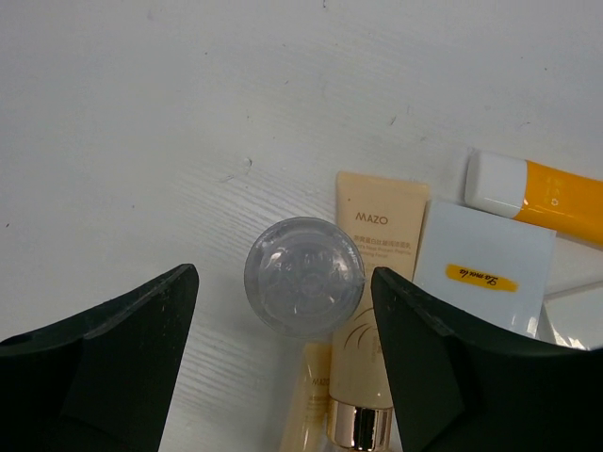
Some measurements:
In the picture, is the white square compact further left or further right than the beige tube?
Right.
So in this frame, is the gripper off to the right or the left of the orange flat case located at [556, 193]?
Left.
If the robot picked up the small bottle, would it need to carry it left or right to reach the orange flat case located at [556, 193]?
Right.
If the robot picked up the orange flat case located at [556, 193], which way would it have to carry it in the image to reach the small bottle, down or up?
Down.
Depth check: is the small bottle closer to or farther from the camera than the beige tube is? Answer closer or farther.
Closer.
